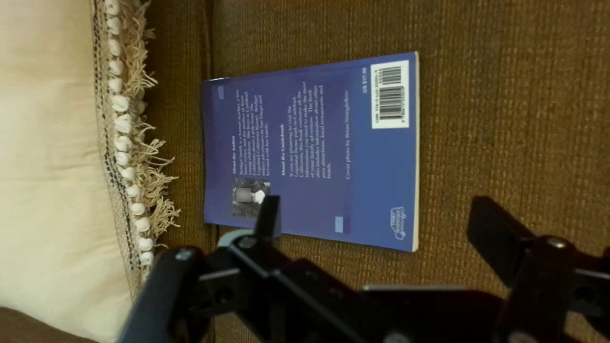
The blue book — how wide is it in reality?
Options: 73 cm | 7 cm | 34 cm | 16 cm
16 cm
